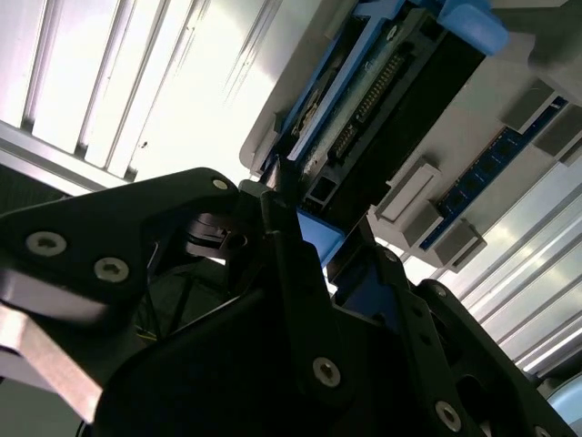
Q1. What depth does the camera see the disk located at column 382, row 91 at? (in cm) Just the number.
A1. 11.0

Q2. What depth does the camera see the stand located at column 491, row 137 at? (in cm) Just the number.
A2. 26.2

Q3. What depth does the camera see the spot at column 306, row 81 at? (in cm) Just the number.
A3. 24.6

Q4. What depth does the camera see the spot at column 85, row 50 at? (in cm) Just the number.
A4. 24.2

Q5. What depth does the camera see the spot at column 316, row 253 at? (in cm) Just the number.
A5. 9.5

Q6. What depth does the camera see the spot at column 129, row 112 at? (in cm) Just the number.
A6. 26.4

